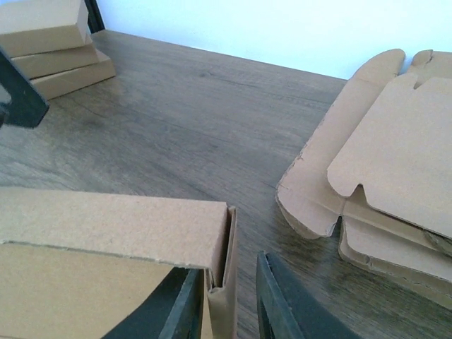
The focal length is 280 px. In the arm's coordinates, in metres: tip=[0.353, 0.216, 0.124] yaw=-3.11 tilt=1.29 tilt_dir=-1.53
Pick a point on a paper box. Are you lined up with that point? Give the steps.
Paper box: at (35, 26)
Where the gripper would land if lowered straight down: (229, 268)
Error right in the picture: about -0.268 m
Error up in the picture: about 0.362 m
Picture right, in the arm's axes = (cos(yaw), sin(yaw)) = (cos(-3.11), sin(-3.11)) = (-1.000, -0.032)
Picture up, in the arm's axes = (-sin(yaw), cos(yaw)) = (0.032, -1.000)
Move = error right * picture right + error up * picture up = -0.268 * (-1.000, -0.032) + 0.362 * (0.032, -1.000) = (0.280, -0.353) m
Goal = tip + move = (0.353, 0.216) + (0.280, -0.353) = (0.633, -0.137) m
Distance to move = sqrt(0.280^2 + (-0.353)^2) = 0.451 m
Lined up (within 0.02 m)? 0.451 >= 0.02, so no
